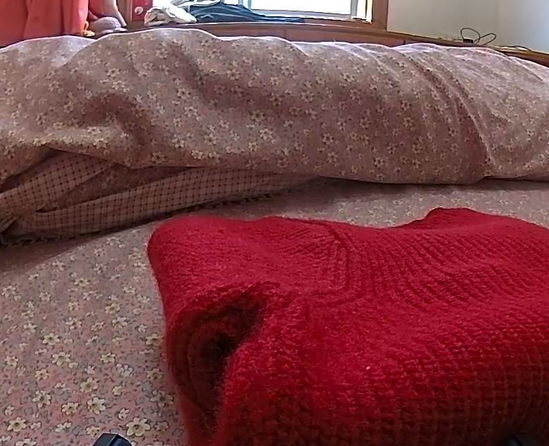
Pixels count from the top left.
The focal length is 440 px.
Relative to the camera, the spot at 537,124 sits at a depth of forty-six centimetres.
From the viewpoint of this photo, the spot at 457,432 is eight centimetres away.
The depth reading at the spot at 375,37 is two hundred seven centimetres.
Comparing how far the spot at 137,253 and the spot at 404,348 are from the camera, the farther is the spot at 137,253.
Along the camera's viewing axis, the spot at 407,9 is two hundred thirty-eight centimetres out.
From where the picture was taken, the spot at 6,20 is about one hundred seventy-eight centimetres away.
